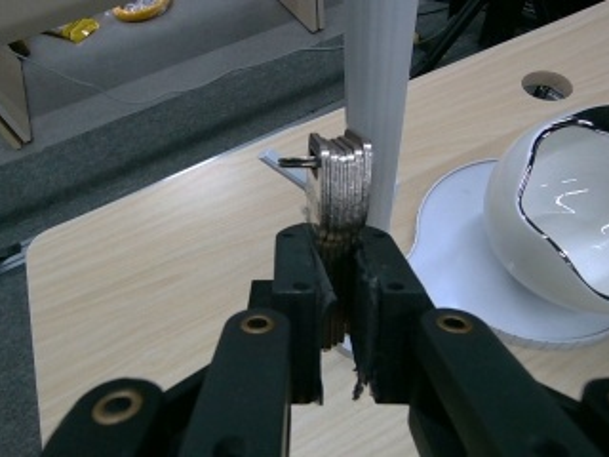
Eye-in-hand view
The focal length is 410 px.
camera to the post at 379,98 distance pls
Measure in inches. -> I'd estimate 5.3 in.
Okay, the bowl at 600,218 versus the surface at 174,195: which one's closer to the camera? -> The bowl at 600,218 is closest.
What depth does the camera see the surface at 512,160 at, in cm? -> Close to 26.0 cm.
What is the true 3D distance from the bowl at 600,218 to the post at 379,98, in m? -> Approximately 0.256 m.
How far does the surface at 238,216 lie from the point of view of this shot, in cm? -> 38.0 cm from the camera.
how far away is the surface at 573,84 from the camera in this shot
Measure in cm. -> The depth is 43.7 cm.
